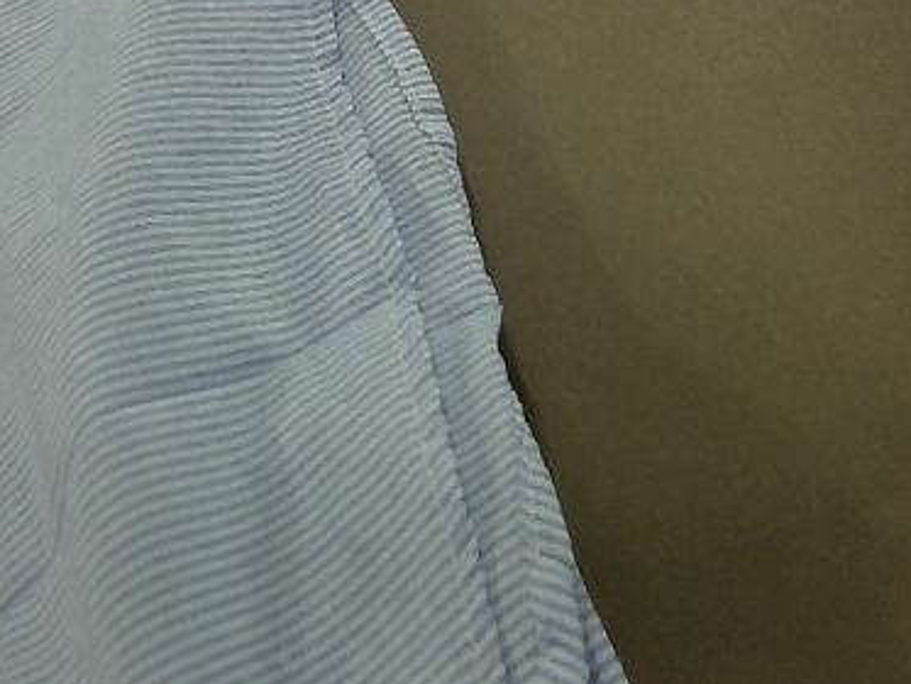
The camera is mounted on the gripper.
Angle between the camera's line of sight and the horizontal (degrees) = 64
